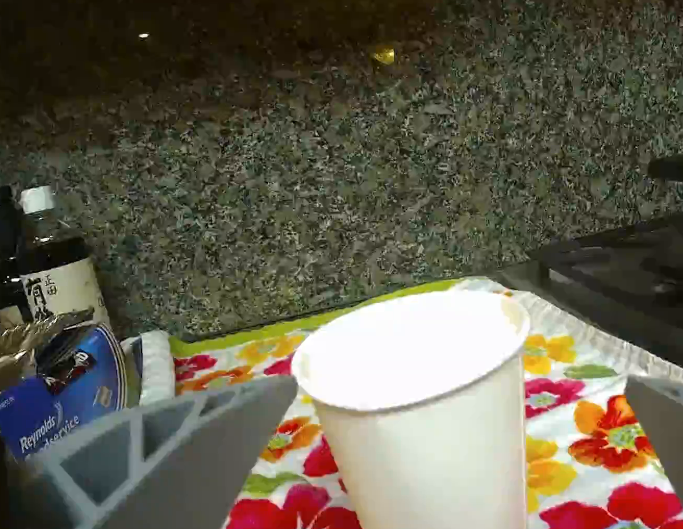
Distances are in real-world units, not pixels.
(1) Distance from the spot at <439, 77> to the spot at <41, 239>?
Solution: Roughly 0.458m.
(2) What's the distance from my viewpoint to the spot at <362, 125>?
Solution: Somewhere near 0.597m.
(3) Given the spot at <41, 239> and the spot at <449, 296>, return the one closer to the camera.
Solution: The nearer one is the spot at <449, 296>.
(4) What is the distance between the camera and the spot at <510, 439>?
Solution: Roughly 0.157m.
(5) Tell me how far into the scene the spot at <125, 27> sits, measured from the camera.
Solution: Around 0.563m.
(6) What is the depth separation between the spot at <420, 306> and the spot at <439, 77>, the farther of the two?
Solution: Around 0.381m deeper.
